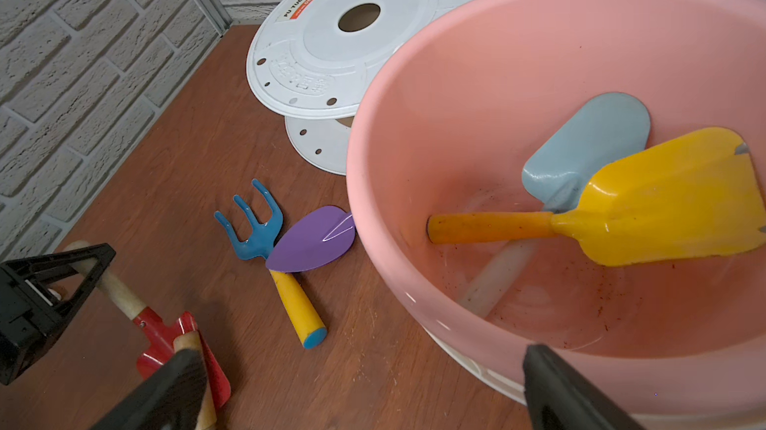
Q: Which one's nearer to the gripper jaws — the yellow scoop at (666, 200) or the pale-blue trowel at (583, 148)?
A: The yellow scoop
